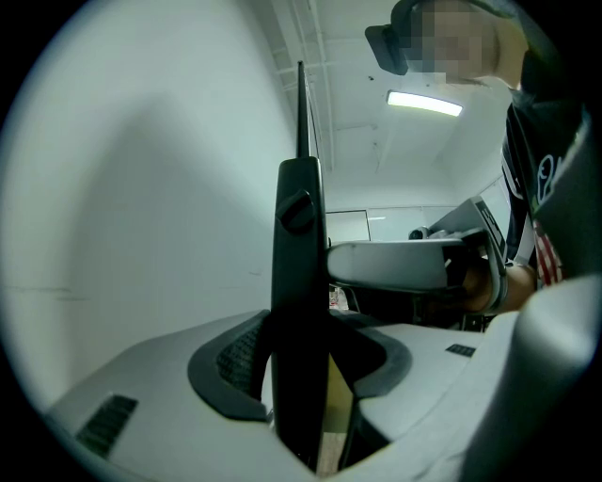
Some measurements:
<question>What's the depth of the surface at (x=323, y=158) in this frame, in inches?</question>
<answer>Somewhere near 91.3 inches.</answer>
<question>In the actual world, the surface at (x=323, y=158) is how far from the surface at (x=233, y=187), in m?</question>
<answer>It comes to 2.288 metres.</answer>
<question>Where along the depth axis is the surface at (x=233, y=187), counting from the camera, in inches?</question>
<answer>I'd say 20.7 inches.</answer>
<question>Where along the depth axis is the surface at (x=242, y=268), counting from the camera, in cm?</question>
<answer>The camera is 57.1 centimetres from the surface at (x=242, y=268).</answer>
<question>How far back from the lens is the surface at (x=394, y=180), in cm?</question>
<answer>240.9 centimetres, roughly.</answer>
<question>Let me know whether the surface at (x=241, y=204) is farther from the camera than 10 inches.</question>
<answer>Yep.</answer>
